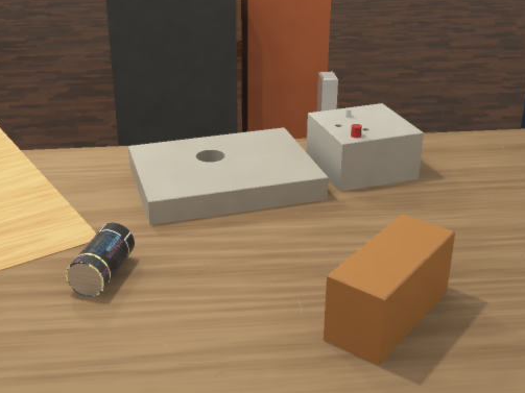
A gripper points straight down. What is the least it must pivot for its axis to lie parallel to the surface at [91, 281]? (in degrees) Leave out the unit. 0
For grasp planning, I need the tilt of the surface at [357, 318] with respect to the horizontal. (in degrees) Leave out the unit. 90
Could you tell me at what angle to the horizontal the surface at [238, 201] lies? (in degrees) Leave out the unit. 90
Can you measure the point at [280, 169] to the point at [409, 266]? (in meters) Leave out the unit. 0.19
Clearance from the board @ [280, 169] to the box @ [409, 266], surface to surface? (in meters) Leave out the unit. 0.11
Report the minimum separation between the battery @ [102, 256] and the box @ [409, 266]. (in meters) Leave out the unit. 0.14
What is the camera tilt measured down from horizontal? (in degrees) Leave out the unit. 28
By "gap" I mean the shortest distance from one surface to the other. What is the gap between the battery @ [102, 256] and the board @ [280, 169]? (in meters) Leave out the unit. 0.04
